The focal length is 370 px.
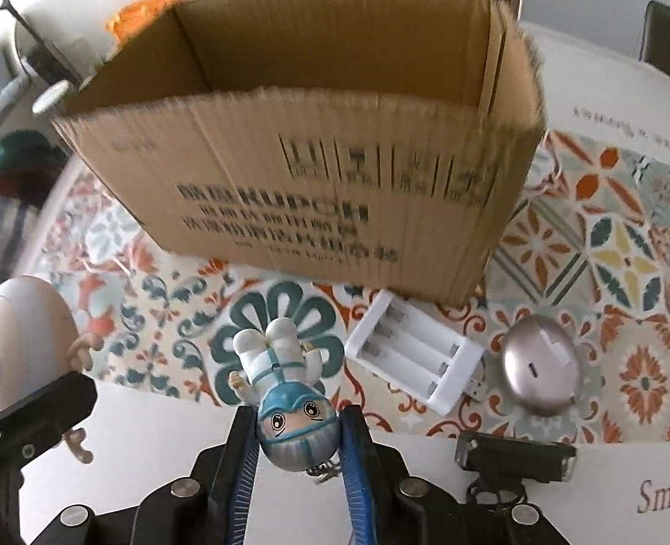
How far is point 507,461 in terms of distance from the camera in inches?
6.42

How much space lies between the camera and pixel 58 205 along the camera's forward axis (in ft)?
1.12

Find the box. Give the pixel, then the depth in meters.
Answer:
[311,191], 0.162 meters

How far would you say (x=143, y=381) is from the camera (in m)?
0.23

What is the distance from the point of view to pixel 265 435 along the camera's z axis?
0.325 ft

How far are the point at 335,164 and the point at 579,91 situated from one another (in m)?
0.41

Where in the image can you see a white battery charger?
(414, 354)

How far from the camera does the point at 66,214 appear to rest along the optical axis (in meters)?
0.33

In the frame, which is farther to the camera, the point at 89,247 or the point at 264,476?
the point at 89,247

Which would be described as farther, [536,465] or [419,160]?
[536,465]

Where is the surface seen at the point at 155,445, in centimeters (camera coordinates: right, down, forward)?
(-11.9, 11.3, 21.0)

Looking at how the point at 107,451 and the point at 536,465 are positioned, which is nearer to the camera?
the point at 536,465

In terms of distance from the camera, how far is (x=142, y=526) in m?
0.05

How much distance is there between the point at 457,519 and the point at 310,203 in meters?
0.14

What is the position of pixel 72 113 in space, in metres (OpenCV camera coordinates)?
(-0.144, -0.098, 0.161)

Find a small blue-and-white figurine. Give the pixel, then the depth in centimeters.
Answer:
(287, 397), 10.3 centimeters

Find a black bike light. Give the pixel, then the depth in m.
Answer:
[514,461], 0.163 m

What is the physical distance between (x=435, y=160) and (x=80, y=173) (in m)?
0.42

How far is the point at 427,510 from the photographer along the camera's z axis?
6.4cm

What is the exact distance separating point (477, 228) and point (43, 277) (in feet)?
1.24

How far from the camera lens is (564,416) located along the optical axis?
0.19 metres
